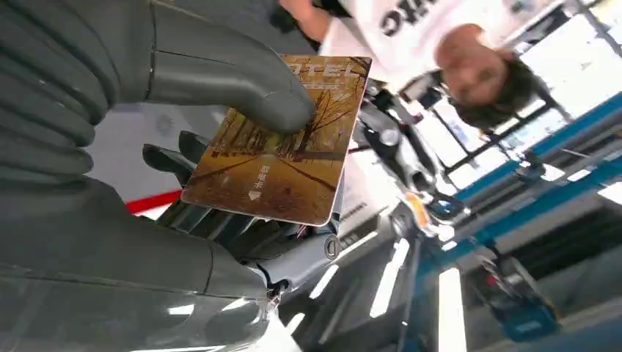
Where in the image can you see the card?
(279, 158)

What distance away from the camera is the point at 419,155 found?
1749mm

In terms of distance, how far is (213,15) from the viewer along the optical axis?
5.504 feet

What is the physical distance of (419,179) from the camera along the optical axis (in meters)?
1.667
